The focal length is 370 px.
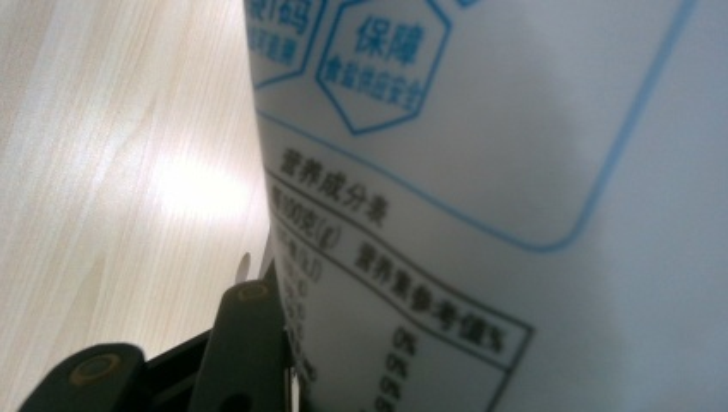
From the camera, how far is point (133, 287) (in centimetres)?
21.8

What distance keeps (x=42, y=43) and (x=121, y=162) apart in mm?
65

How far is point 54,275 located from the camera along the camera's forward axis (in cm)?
15.7

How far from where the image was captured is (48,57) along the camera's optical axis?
134 mm

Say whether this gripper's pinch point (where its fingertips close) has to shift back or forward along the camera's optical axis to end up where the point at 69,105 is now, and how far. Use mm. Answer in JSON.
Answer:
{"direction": "forward", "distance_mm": 35}

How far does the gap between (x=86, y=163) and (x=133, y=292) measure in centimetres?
9.1

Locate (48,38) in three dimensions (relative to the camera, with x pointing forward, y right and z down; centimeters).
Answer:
(13.3, -11.3, -6.0)

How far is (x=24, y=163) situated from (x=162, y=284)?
0.138 m

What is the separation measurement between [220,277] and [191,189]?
0.130 meters

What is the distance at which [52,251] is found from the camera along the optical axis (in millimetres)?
153

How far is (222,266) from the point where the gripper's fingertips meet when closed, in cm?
29.6

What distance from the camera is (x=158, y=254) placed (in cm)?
24.0

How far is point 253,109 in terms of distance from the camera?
0.357 metres

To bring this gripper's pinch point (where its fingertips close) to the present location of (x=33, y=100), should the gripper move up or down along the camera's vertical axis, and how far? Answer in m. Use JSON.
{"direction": "up", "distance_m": 0.044}

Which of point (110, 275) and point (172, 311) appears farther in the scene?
point (172, 311)

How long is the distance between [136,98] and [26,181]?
0.225 ft

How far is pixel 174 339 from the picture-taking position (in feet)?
0.953

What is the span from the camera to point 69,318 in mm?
172

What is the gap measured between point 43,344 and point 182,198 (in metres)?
0.118

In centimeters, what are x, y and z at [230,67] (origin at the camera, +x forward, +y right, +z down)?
(29.0, -10.3, -10.8)

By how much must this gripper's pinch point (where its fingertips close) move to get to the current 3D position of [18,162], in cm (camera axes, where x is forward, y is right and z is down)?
(1.8, -13.1, -2.2)

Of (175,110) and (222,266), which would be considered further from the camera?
(222,266)

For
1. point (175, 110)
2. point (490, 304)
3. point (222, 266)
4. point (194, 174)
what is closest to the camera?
point (490, 304)

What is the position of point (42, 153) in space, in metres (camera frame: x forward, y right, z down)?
(0.140, -0.121, -0.020)

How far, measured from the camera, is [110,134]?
174 mm

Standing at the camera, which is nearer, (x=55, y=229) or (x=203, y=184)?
(x=55, y=229)

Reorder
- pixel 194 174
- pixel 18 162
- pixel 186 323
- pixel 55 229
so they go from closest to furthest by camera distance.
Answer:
pixel 18 162 < pixel 55 229 < pixel 194 174 < pixel 186 323
